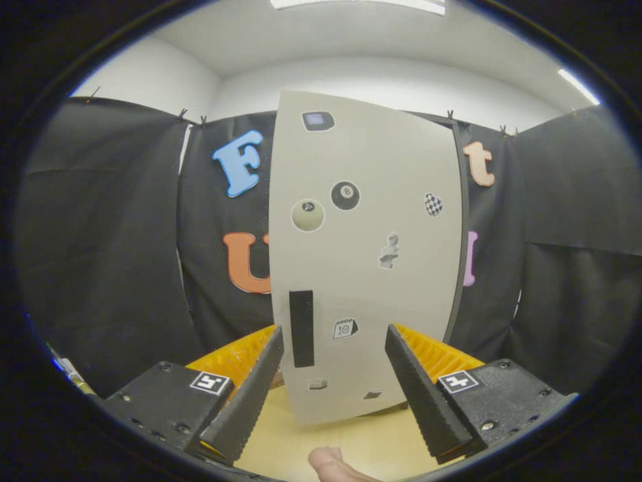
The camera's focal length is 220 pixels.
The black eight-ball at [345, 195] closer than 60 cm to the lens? yep
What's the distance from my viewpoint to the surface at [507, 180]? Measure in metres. 0.820 m
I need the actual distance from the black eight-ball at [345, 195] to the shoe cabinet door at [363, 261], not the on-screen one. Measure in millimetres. 106 mm
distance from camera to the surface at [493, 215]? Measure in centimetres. 84.6 cm
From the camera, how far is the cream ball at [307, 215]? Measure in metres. 0.270 m
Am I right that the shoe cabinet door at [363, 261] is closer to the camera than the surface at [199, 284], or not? yep
